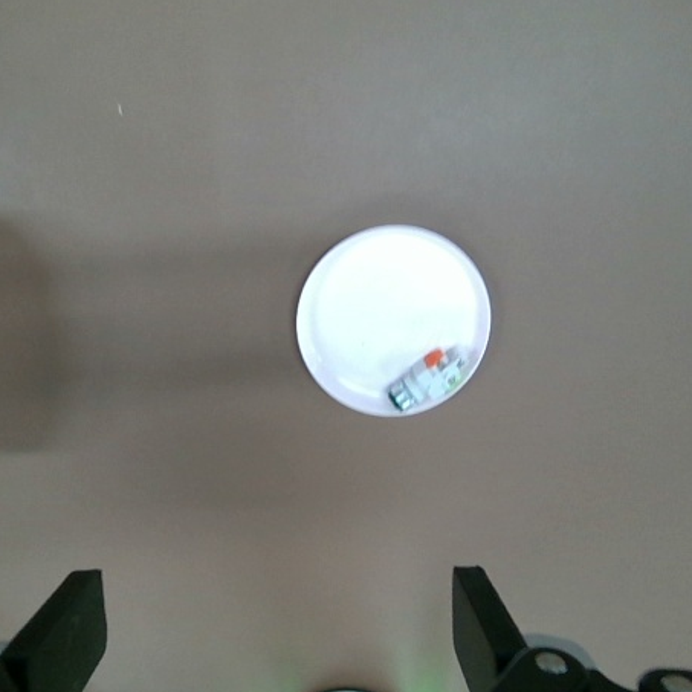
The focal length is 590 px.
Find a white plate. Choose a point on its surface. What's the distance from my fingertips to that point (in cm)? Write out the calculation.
Where the fingertips would meet: at (279, 578), depth ≈ 16.4 cm
White plate: at (394, 295), depth ≈ 57.2 cm
Ahead = object depth - fingertip depth = 57.2 - 16.4 = 40.8 cm
Right of the fingertips ≈ 8.5 cm
Down from the fingertips ≈ -12.5 cm
Total distance = sqrt(ahead^2 + right^2 + down^2) = sqrt(40.8^2 + 8.5^2 + (-12.5)^2) = 43.5 cm
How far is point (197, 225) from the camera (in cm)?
56.3
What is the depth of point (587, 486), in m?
0.625
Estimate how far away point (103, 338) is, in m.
0.601
